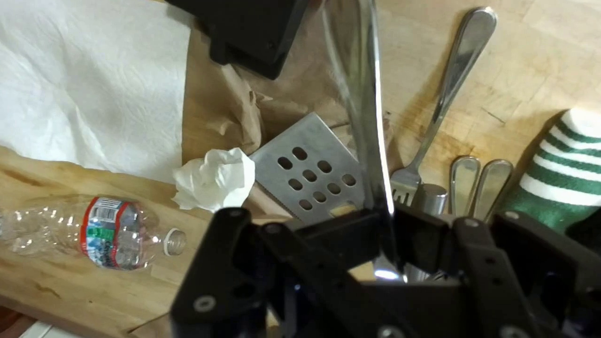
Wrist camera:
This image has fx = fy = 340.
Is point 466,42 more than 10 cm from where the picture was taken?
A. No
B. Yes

B

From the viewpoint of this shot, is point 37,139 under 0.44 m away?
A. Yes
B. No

A

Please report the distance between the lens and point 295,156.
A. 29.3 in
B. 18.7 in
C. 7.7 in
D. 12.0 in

D

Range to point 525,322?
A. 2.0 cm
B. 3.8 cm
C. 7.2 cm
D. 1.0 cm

C

